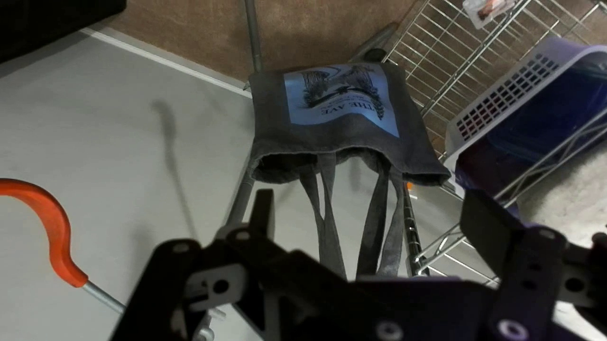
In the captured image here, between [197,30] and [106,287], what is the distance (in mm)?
924

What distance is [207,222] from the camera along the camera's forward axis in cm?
81.1

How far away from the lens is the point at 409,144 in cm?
56.2

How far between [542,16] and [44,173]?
1.350m

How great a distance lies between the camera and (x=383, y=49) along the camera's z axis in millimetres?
1127

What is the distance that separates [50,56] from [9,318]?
2.619 ft

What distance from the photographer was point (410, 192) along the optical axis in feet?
4.133

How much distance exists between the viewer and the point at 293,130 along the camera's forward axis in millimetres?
514

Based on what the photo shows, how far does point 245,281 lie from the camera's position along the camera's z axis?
4.58 inches

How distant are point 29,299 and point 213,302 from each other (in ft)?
2.084

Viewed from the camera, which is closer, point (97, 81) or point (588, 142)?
point (588, 142)

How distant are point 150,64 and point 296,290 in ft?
4.237

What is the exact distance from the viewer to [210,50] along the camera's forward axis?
1.272 metres

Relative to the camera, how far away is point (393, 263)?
1.208 ft

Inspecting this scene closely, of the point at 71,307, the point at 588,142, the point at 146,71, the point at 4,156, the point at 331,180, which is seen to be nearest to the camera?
the point at 588,142

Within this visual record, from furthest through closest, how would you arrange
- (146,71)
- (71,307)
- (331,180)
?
(146,71), (71,307), (331,180)

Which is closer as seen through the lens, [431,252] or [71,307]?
[431,252]

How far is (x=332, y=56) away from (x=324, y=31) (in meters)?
0.089

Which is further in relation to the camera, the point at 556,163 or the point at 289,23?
the point at 289,23

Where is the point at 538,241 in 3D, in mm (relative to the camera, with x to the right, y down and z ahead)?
(76, 23, 114)

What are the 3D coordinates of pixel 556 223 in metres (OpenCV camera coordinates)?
(0.243, 0.051, 0.337)

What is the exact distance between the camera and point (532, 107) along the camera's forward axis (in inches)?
20.60

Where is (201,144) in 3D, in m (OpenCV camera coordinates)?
(-0.300, -0.077, 1.002)
